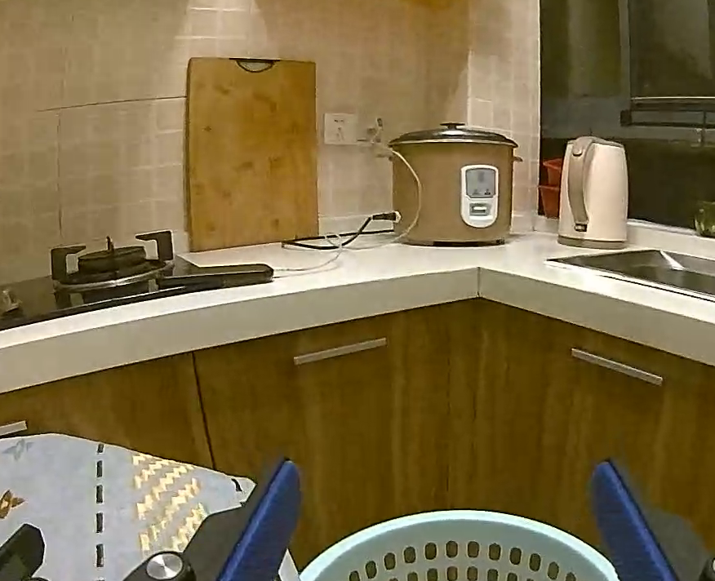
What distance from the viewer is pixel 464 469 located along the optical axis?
853 millimetres

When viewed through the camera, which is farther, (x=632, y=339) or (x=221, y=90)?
(x=221, y=90)

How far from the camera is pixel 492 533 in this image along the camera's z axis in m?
0.411

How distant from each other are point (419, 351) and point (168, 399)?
37.9 cm

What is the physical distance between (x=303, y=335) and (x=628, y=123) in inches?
39.97

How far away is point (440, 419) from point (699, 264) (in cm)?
61.5

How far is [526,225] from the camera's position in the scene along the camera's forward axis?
1337mm

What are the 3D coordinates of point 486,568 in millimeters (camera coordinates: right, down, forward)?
(116, 264, 415)

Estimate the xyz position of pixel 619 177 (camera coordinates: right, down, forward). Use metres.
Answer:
(0.550, -0.257, 0.958)

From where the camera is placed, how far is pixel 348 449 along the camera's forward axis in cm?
72.4

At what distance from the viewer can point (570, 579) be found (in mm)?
352

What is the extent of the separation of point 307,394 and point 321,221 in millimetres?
667

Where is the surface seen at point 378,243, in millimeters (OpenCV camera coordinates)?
(42, -97, 1042)

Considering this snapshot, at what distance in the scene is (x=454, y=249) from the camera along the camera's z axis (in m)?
0.962

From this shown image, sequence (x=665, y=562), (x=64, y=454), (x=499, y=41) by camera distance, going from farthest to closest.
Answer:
(x=499, y=41)
(x=64, y=454)
(x=665, y=562)

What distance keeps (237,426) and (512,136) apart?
3.445ft

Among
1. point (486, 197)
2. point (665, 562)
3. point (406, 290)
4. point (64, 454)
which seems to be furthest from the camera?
point (486, 197)

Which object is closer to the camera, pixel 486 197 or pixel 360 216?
pixel 486 197

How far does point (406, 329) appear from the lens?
739 millimetres

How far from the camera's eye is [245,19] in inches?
42.35

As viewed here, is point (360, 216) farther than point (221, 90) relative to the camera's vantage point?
Yes

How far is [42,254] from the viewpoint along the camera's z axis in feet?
3.102

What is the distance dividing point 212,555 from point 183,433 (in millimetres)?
565
